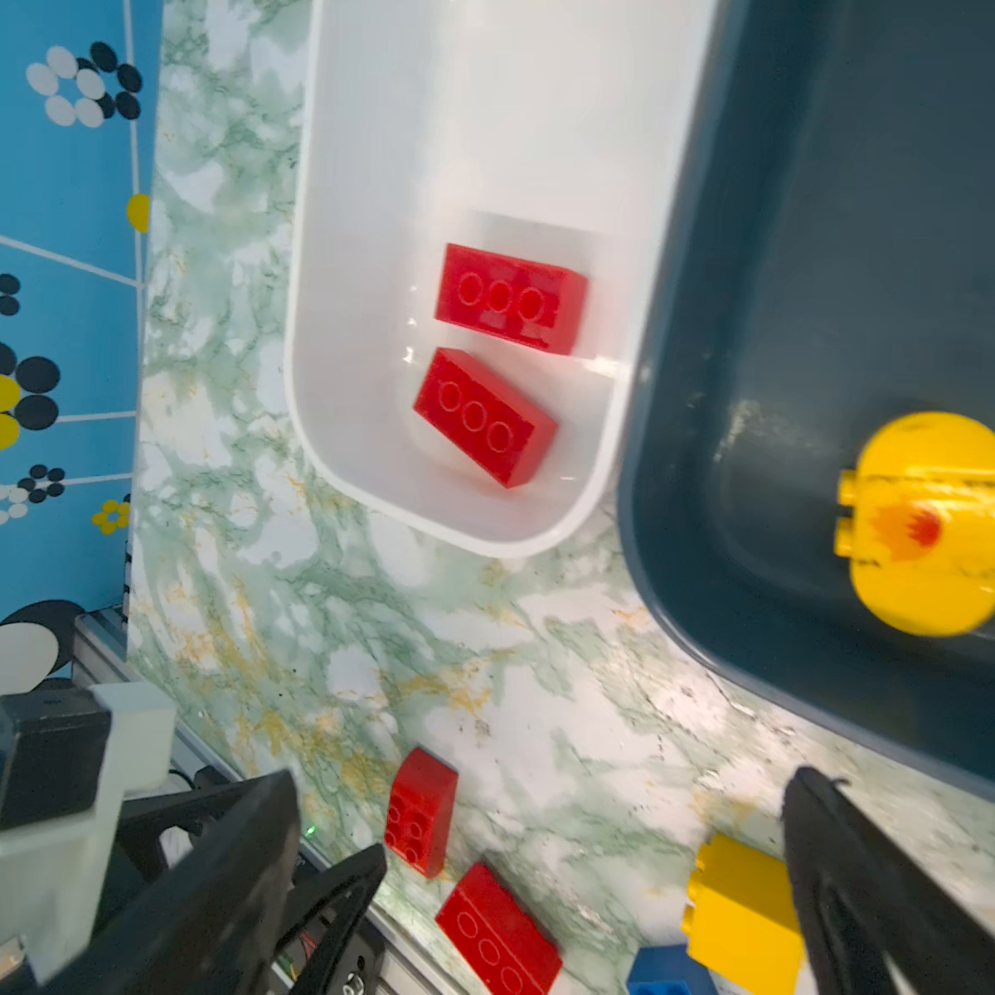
Pulling the rounded yellow lego at pixel 928,492 to centre it in the picture: is the trailing edge its right or left side?
right
Which direction, left or right from the camera's perspective, does the rounded yellow lego at pixel 928,492 travel if someone pushes it directly away from the yellow brick at pixel 740,924?
right
Would a small move of the gripper to the camera's left take it farther from the yellow brick at pixel 740,924?
yes
